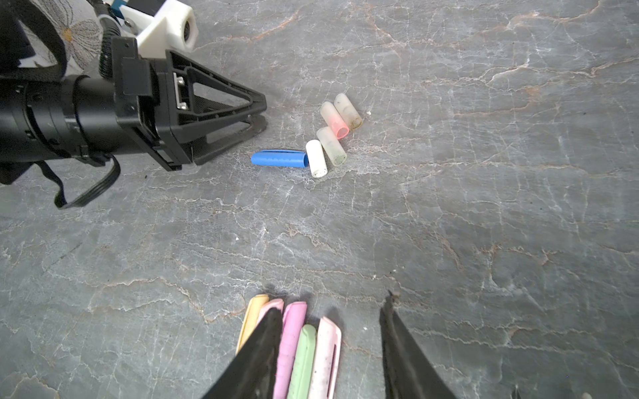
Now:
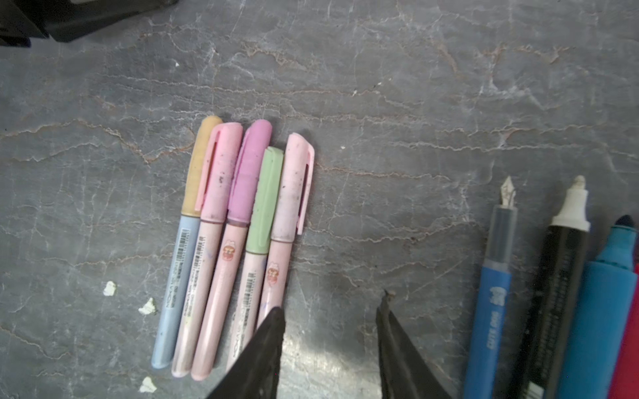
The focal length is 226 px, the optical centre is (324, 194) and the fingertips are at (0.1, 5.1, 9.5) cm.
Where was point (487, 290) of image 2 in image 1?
out of view
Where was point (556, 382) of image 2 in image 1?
out of view
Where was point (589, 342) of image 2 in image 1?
out of view
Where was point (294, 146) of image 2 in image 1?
[324, 332]
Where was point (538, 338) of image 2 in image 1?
out of view
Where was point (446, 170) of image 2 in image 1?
[458, 363]
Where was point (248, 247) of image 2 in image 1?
out of view
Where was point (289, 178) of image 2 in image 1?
[320, 363]
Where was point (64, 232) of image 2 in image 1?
[134, 381]
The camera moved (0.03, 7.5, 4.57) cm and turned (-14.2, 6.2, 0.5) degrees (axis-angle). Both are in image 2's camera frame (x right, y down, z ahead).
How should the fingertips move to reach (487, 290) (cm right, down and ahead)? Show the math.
Same point in image 1: out of view, so can't triangulate
Depth by eye ≈ 11.1 cm
Right of the camera ≈ 8.0 cm
Down from the camera ≈ 4.4 cm
From the fingertips = (right, down, depth) − fingertips = (8.0, 4.4, 11.1) − (0.1, 5.1, 9.5) = (7.9, -0.7, 1.6) cm
Would closing now pinch that exact spot? no
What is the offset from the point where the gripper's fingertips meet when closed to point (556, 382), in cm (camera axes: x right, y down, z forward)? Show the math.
Same point in image 1: out of view, so can't triangulate
Depth by eye ≈ 9.8 cm
Right of the camera ≈ 10.1 cm
Down from the camera ≈ 7.7 cm
From the fingertips = (right, down, depth) − fingertips = (10.1, 7.7, 9.8) − (0.1, 5.1, 9.5) = (10.0, 2.6, 0.3) cm
Would closing now pinch that exact spot? no
